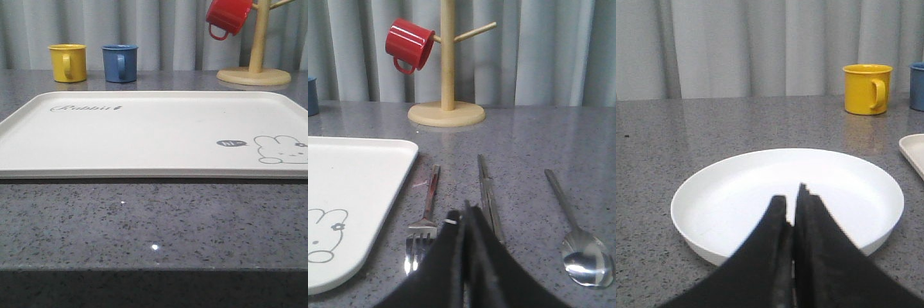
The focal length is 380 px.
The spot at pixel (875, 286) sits 0.07 meters from the camera.
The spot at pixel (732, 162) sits 0.39 meters from the camera.
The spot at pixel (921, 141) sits 0.44 meters from the camera.
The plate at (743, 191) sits 0.36 meters from the camera.
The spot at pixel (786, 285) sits 0.08 meters from the camera.
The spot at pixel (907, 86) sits 0.71 meters from the camera.
